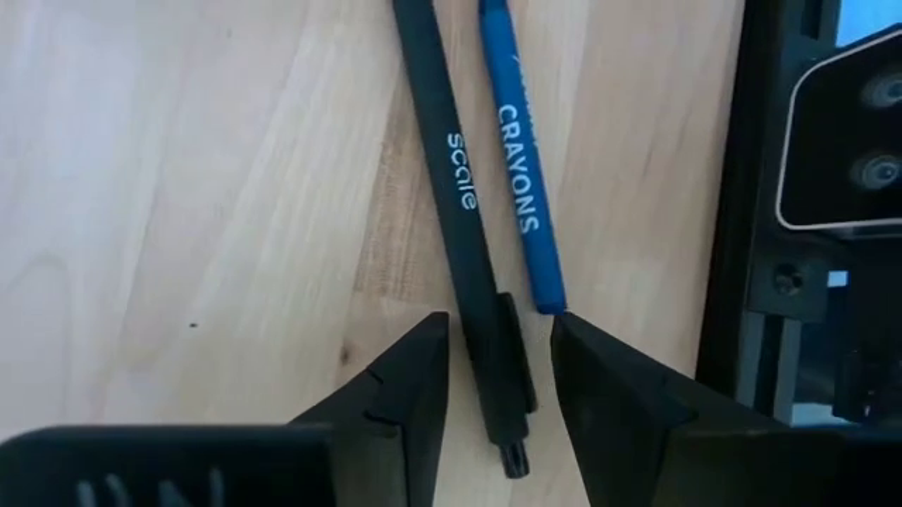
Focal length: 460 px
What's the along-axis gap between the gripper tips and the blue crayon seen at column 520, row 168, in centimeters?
About 1.5 cm.
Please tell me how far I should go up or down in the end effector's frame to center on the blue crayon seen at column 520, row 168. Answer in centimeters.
3.8 cm up.
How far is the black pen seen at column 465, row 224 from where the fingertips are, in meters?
About 0.028 m.
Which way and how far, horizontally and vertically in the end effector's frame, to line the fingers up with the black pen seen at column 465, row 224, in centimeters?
0.8 cm left, 2.6 cm up.
